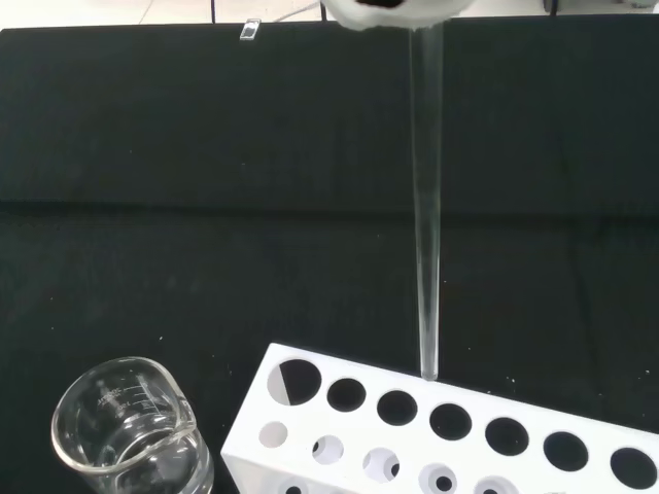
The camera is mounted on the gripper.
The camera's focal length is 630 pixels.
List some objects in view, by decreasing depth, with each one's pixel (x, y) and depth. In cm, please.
- clear glass beaker: [126, 425]; 39.9 cm
- white test tube rack: [307, 422]; 34.0 cm

